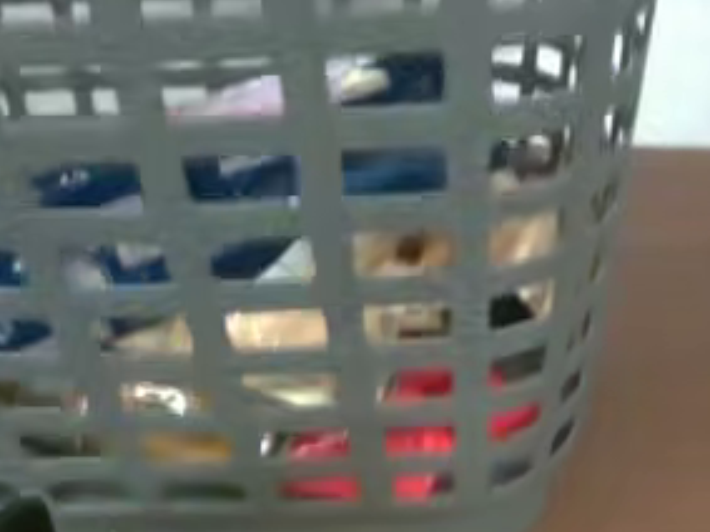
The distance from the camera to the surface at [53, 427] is 25.7cm.
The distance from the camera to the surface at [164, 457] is 26.5cm.
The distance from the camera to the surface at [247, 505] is 27.4cm.
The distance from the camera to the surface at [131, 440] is 25.8cm.
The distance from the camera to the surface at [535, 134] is 18.4cm.
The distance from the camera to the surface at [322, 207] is 19.5cm.
